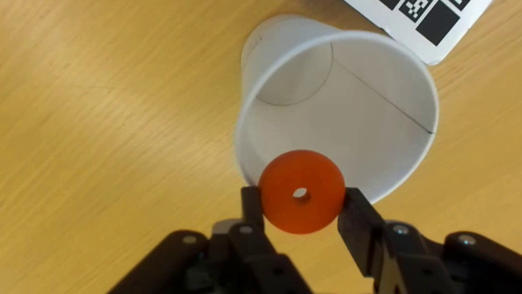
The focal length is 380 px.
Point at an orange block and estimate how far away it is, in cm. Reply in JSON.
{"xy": [304, 217], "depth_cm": 16.2}
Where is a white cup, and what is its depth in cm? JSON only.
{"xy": [380, 76], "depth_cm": 19.9}
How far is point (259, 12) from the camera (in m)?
0.236
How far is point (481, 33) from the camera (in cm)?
25.6
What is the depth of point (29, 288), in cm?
35.5
